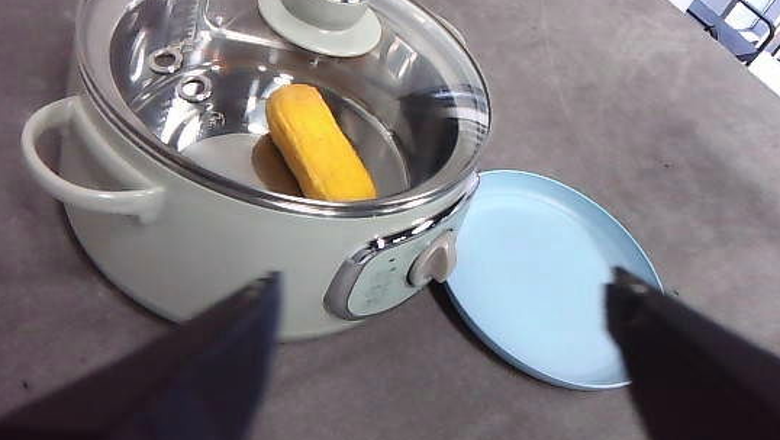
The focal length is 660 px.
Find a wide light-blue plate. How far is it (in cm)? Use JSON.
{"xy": [540, 250], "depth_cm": 54.3}
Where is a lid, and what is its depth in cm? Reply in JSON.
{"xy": [197, 25], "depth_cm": 42.5}
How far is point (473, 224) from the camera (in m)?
0.53
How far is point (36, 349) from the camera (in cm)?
35.5
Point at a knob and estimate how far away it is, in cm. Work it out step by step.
Location: (432, 265)
Edges: (414, 285), (454, 245)
Size in the image = sqrt((454 - 414)^2 + (285 - 245)^2) = 57 px
Physical size: about 3.3 cm
Distance = focal length * physical size / size in the image = 660 * 3.3 / 57 = 38.2 cm
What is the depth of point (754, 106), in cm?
91.1
